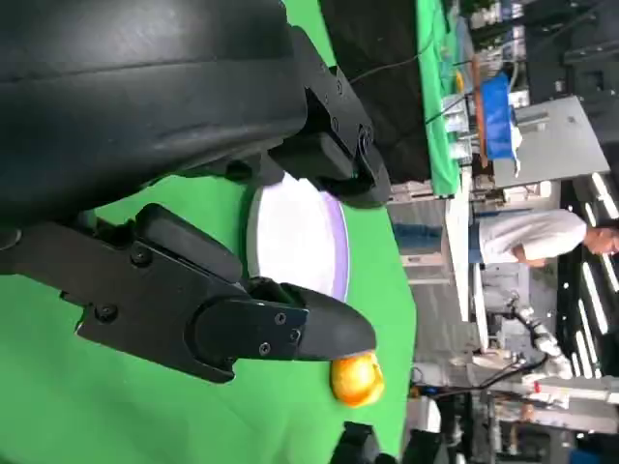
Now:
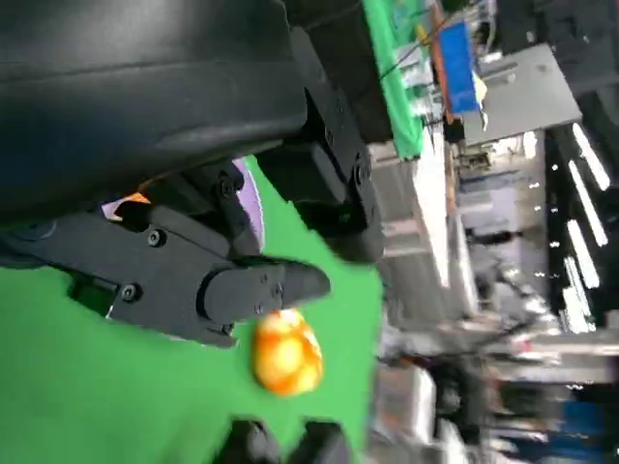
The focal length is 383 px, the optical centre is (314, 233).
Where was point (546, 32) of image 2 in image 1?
[575, 83]
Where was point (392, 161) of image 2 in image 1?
[427, 198]
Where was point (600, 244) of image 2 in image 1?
[615, 289]
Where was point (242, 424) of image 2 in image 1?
[356, 427]
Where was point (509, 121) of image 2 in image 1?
[538, 169]
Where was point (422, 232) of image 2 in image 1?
[447, 266]
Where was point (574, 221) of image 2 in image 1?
[586, 264]
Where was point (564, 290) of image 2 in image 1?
[576, 333]
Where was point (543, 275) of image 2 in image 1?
[552, 315]
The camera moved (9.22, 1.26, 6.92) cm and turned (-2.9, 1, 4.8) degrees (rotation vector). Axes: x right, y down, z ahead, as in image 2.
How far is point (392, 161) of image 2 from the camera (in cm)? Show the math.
In image 1: (427, 198)
Lens distortion: small
Without the rotation = (427, 198) rotated by (2.9, -1, -4.8) degrees = (416, 169)
Shift in x = 416 - 392 = 24 px
Pixels from centre = 416 - 314 = 102 px
Depth = (focal length * move right - pixels from centre * move ahead) / shift = (383 * 9.22 - 102 * 6.92) / 24 = (3531.26 - 705.84) / 24 = 2825.42 / 24 = 117.7 cm
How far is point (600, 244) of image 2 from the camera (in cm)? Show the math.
In image 1: (615, 289)
Lens distortion: small
Without the rotation = (615, 289) rotated by (2.9, -1, -4.8) degrees = (606, 244)
Shift in x = 606 - 600 = 6 px, too small to triangulate
Depth by eye ≈ 484.0 cm
